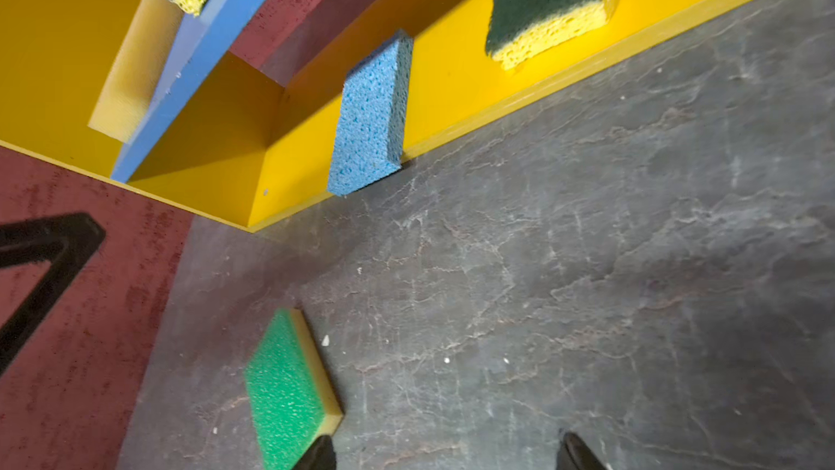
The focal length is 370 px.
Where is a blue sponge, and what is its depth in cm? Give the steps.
Pixel: (368, 142)
Edge pixels: (362, 187), (385, 44)
Apparent size = √((385 − 362)² + (187 − 44)²) = 145 px
Real size ≈ 11.8 cm
Depth = focal length × real size ÷ apparent size = 370 × 11.8 ÷ 145 = 30.1 cm
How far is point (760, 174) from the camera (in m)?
0.138
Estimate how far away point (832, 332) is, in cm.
11.5
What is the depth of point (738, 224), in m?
0.139
